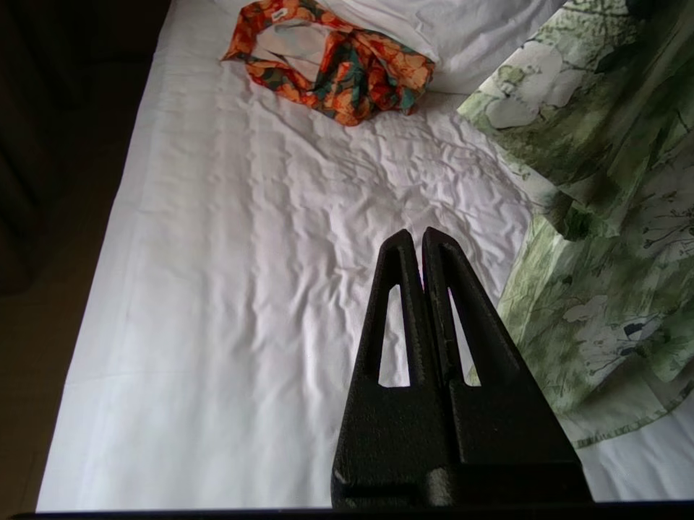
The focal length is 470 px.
Q: What's the distance to the point at 189,472 from the camera position in m? A rough figure will do. Tell me briefly.
A: About 0.52 m.
Q: what is distance of the point at 341,284 to the camera
Answer in m. A rough figure will do. Tell me briefly.
A: Looks like 0.71 m.
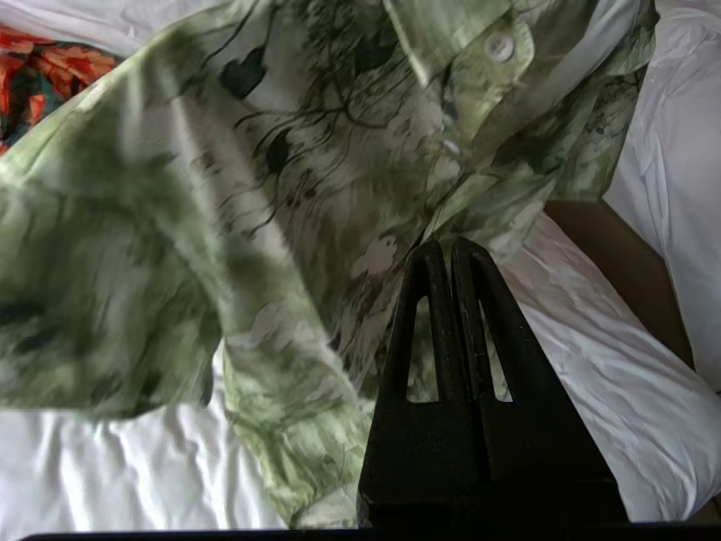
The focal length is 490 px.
Q: What's the distance to the point at 128,482 from the camera position in m? A rough figure will do. Tell me briefly.
A: About 0.55 m.
Q: what is distance of the point at 254,486 to the camera
Answer in m. A rough figure will do. Tell me briefly.
A: Looks like 0.57 m.
